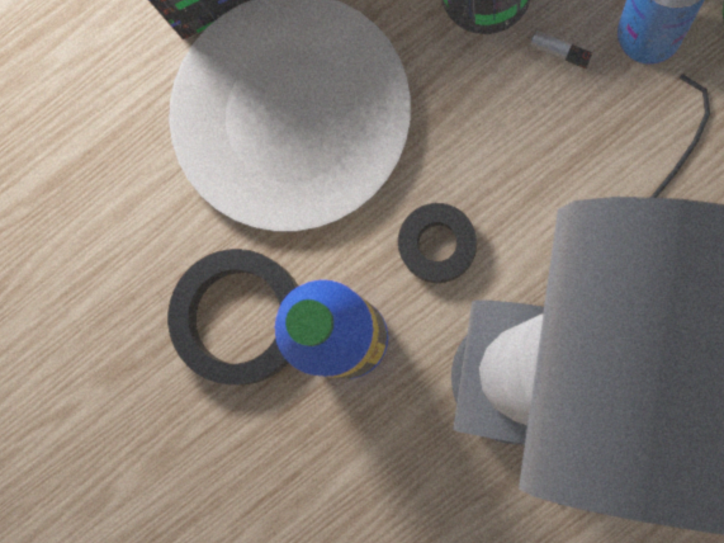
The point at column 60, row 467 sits 86.5 cm from the camera.
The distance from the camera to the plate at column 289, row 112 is 87.3 cm.
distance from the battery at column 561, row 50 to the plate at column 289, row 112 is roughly 23.1 cm
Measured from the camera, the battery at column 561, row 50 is 84.0 cm away.
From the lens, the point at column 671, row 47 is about 80.5 cm away.
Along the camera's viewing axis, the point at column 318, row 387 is 84.6 cm out.
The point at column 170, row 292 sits 87.1 cm from the camera.
